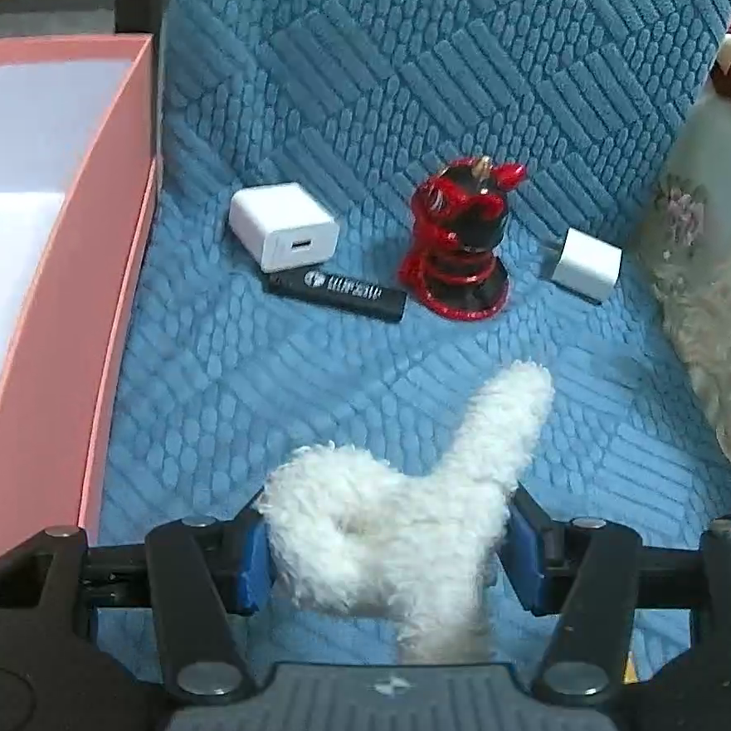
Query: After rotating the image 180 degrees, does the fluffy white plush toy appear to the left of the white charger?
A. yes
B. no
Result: A. yes
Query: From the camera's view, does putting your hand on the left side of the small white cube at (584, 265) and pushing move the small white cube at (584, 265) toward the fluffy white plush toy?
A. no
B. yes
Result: A. no
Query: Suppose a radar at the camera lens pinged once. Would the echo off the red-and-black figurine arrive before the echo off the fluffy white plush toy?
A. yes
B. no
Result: B. no
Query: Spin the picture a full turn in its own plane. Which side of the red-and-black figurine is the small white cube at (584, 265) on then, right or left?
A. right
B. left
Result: A. right
